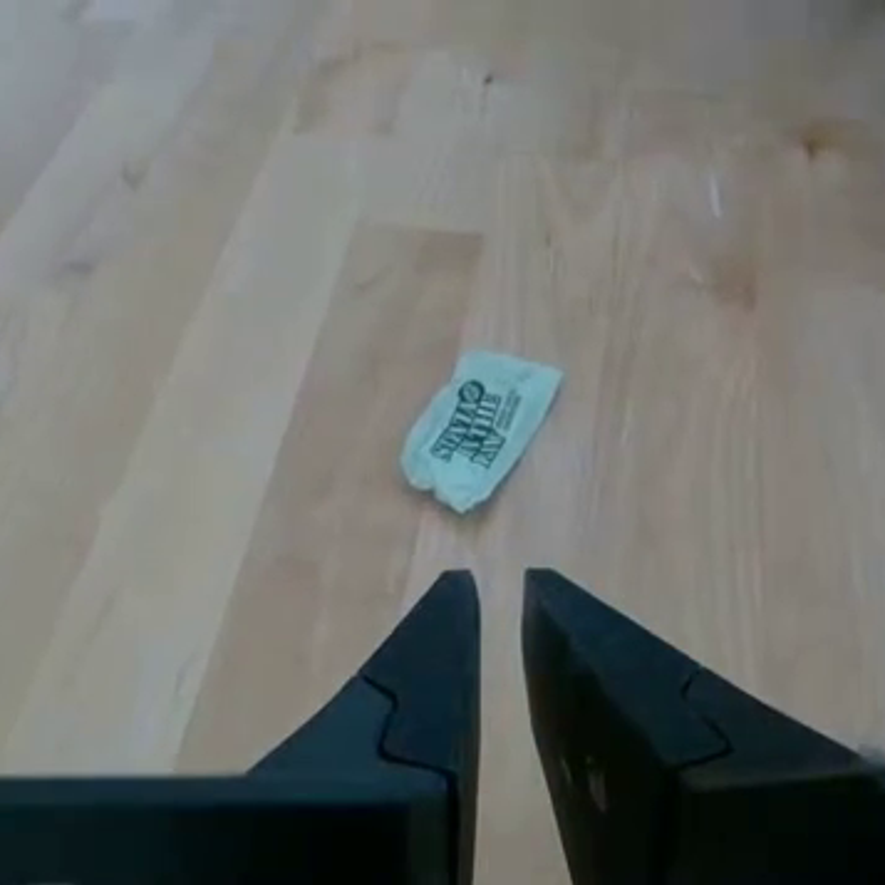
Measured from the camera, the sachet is 0.24 m away.
